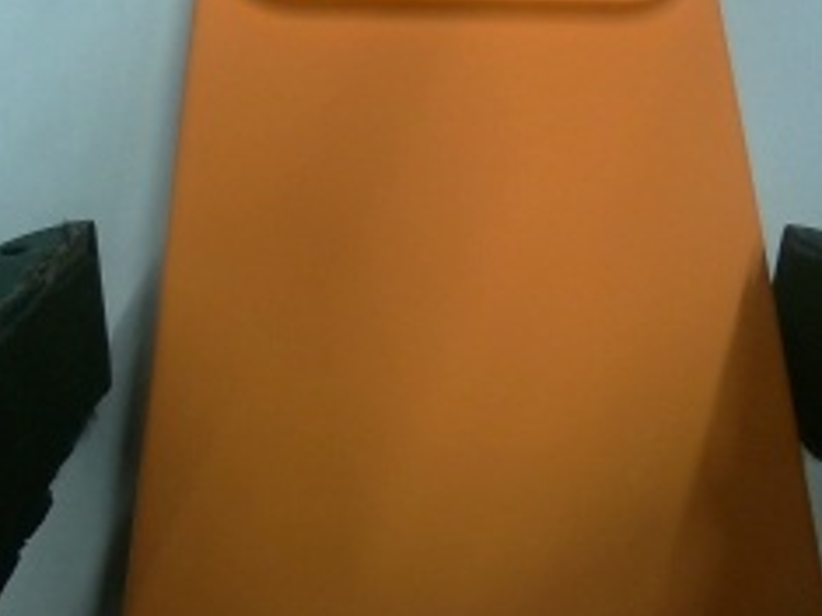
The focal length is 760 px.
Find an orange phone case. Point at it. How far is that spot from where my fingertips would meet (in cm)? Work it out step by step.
Where the fingertips would meet: pixel (432, 260), depth ≈ 11.4 cm
Orange phone case: pixel (473, 442), depth ≈ 7.7 cm
Ahead = object depth − fingertip depth = 7.7 − 11.4 = -3.7 cm
Right of the fingertips ≈ 0.1 cm
Down from the fingertips ≈ 1.6 cm
Total distance = √(ahead² + right² + down²) = √((-3.7)² + 0.1² + 1.6²) = 4.0 cm
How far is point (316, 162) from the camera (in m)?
0.088
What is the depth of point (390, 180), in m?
0.087
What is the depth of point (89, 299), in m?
0.083
